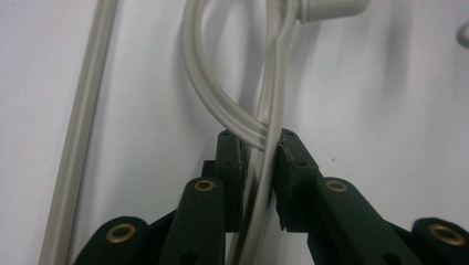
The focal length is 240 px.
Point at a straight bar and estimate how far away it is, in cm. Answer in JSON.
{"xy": [83, 123], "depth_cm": 11.5}
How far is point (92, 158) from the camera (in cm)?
11.7
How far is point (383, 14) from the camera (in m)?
0.135
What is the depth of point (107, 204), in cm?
11.6
